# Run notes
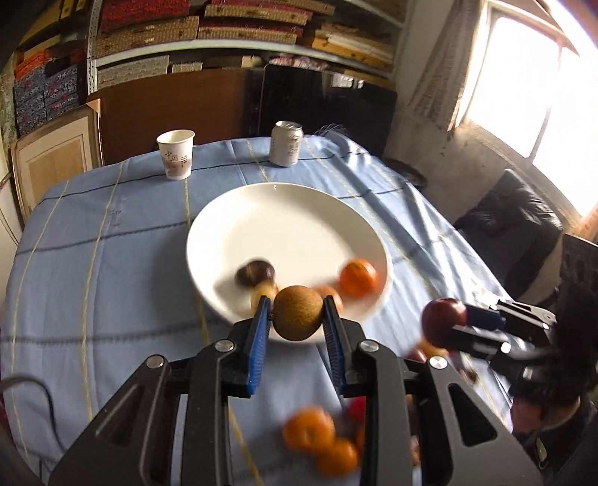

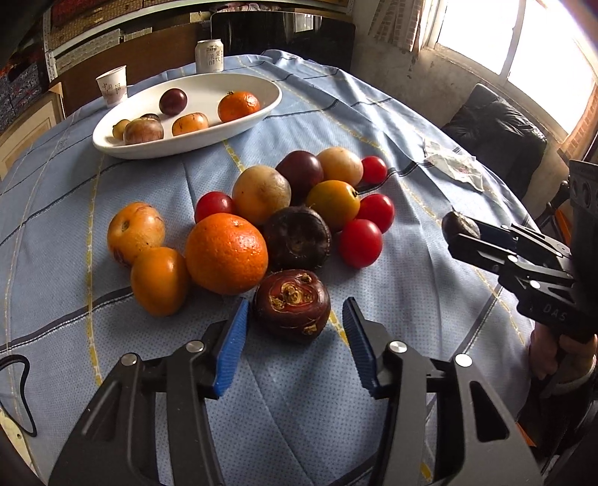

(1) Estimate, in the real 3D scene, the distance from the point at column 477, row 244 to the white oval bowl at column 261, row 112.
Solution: Approx. 22.2 centimeters.
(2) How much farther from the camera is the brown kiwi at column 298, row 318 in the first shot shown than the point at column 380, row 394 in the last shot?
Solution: 5.5 centimeters.
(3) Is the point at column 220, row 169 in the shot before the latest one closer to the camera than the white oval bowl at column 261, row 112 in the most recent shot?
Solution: No.
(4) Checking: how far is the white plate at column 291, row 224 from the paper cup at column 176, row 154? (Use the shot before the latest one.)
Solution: Approx. 24.7 centimeters.
